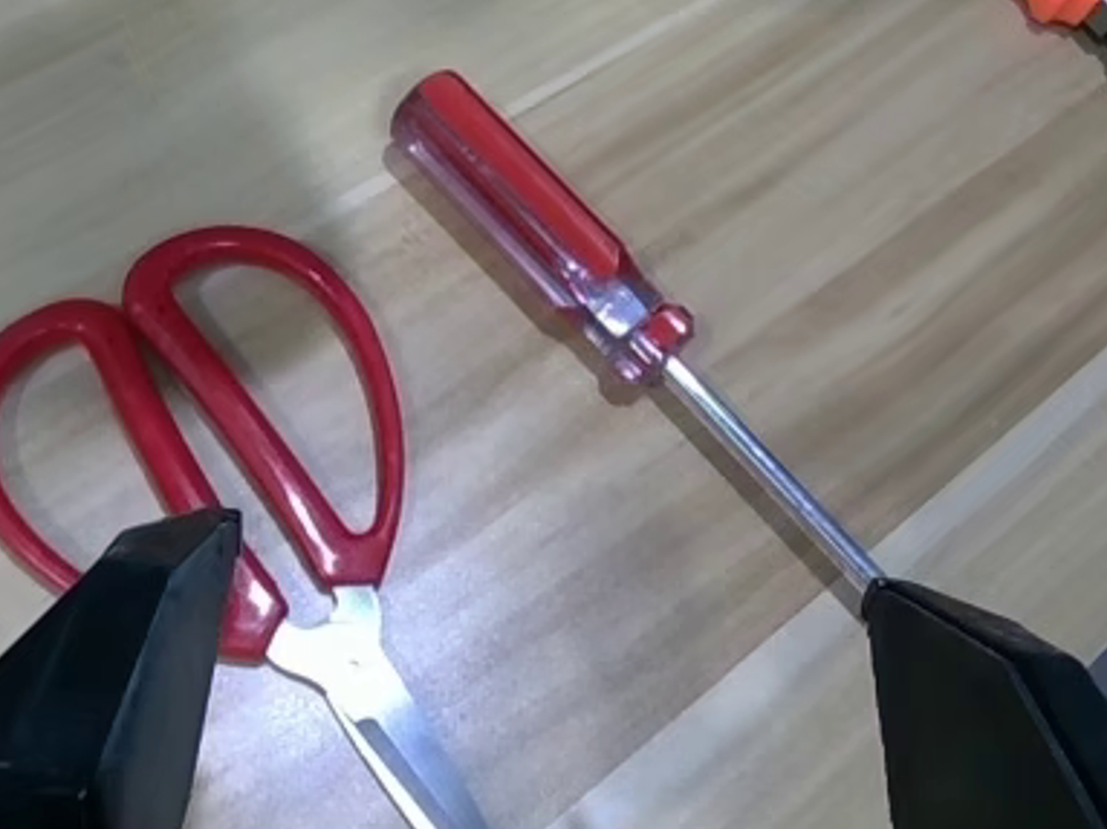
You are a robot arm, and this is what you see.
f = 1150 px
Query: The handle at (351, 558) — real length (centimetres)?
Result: 7.9 cm.
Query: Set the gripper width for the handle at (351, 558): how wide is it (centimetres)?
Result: 4.0 cm.
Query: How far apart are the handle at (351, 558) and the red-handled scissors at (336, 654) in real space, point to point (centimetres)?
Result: 2.0 cm.
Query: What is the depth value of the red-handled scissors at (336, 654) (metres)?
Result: 0.226 m.
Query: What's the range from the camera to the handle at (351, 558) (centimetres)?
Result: 23.1 cm.
